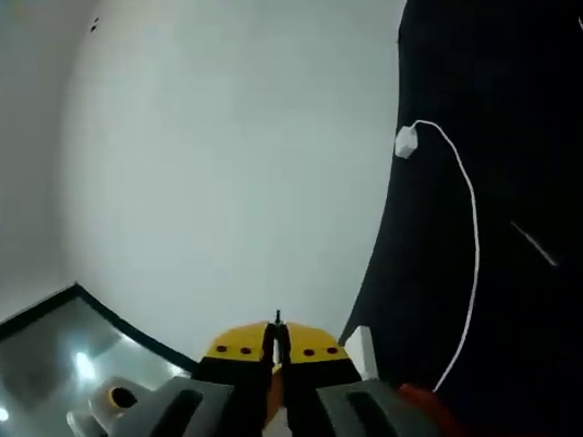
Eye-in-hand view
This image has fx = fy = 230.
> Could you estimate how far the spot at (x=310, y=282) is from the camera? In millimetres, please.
About 647mm.
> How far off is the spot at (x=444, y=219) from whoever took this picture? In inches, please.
Maybe 8.9in.
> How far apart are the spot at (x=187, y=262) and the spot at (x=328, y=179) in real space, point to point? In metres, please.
Roughly 0.524m in a straight line.
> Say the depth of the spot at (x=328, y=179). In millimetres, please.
About 573mm.
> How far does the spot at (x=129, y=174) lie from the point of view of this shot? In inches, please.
It's roughly 26.7in from the lens.
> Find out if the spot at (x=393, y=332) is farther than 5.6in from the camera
yes
